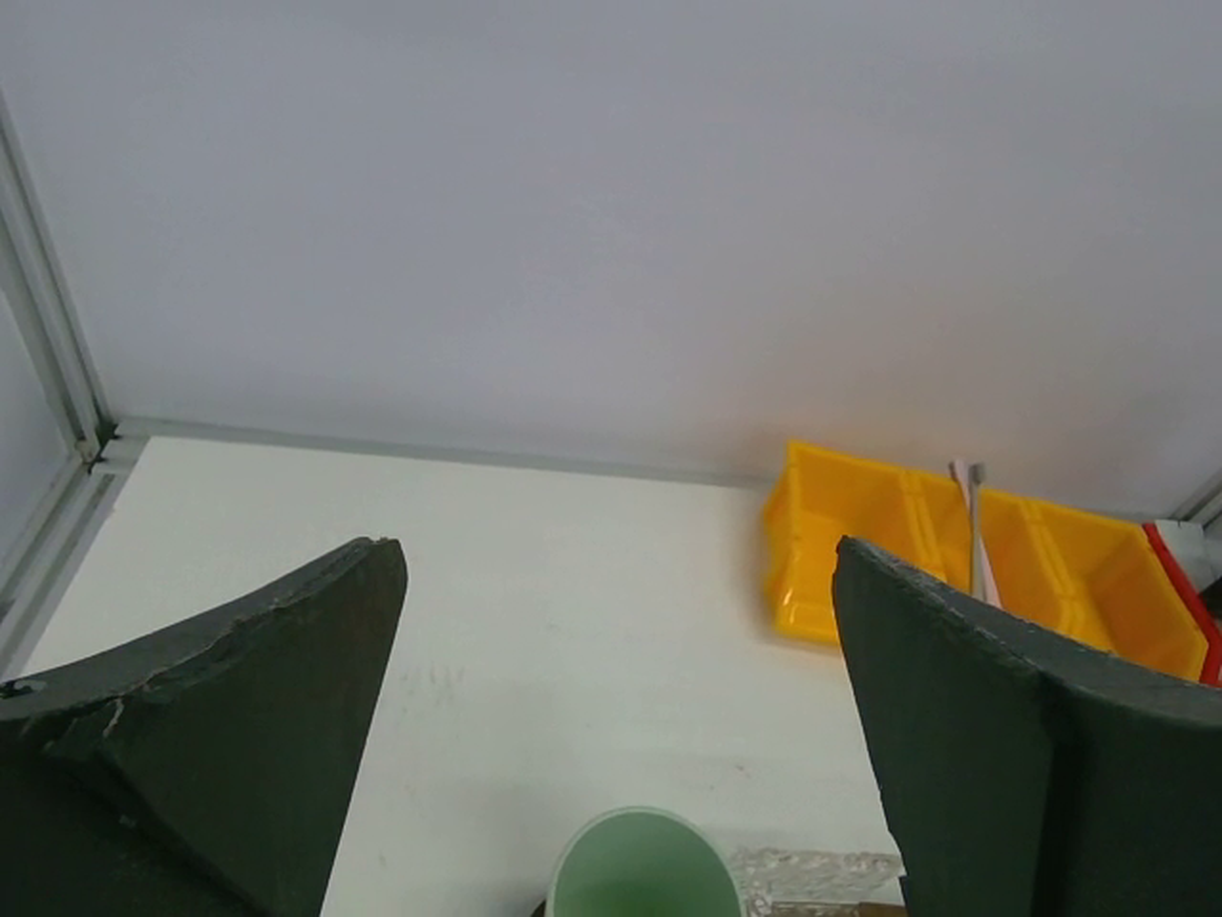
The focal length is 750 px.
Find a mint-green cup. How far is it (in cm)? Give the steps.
Pixel: (638, 860)
Opposite edges: (560, 862), (724, 862)
Size in pixels = 724 - 560 = 164 px
Actual size ≈ 7.4 cm
Distance = focal length * actual size / size in pixels = 750 * 7.4 / 164 = 33.8 cm
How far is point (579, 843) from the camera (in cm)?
33.0
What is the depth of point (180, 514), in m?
0.594
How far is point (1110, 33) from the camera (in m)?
0.517
